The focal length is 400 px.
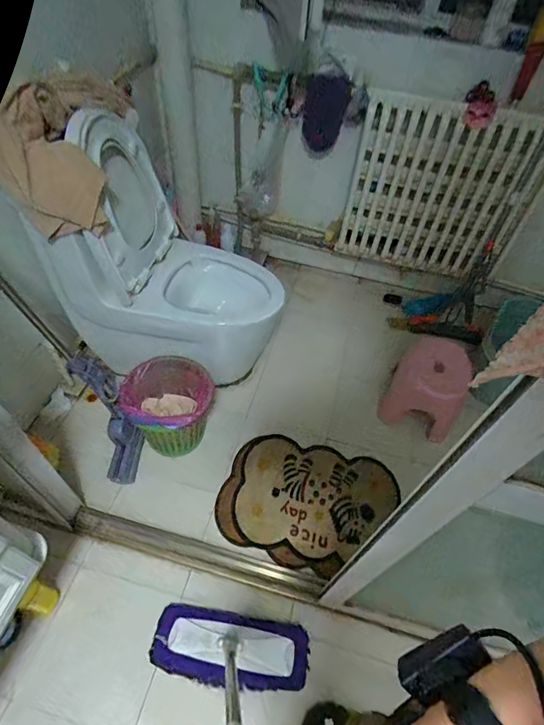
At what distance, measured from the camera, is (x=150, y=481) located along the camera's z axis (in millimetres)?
1288

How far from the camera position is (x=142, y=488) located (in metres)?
1.280

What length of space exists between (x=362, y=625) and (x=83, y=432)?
1.133m

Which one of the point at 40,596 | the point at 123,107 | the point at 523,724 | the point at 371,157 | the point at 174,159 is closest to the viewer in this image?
the point at 523,724

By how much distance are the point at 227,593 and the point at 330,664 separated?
314mm

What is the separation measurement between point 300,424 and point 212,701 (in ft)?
3.647

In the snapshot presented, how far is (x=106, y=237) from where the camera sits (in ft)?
3.564

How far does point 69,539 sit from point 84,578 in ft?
0.379

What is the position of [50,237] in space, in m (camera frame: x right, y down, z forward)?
(-0.582, -0.328, 1.063)

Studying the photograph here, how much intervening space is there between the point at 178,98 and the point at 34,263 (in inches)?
35.35

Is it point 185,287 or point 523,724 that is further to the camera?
point 185,287

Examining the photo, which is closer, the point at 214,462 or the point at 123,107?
the point at 123,107

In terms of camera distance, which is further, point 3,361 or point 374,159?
point 374,159

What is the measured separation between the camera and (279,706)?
945 mm

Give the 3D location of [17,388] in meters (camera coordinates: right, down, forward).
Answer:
(-0.862, 0.089, 1.363)

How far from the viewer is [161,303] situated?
4.308 ft

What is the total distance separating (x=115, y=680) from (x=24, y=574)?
48.4 cm

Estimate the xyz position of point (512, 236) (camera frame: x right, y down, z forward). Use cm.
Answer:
(101.7, -53.1, 169.7)

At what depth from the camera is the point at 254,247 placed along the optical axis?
2053 mm

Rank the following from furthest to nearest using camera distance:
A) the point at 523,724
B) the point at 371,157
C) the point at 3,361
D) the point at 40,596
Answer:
1. the point at 371,157
2. the point at 3,361
3. the point at 40,596
4. the point at 523,724

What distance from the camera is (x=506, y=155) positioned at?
1412 millimetres

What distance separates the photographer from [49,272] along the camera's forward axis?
1.188 meters

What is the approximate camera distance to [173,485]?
4.261 ft
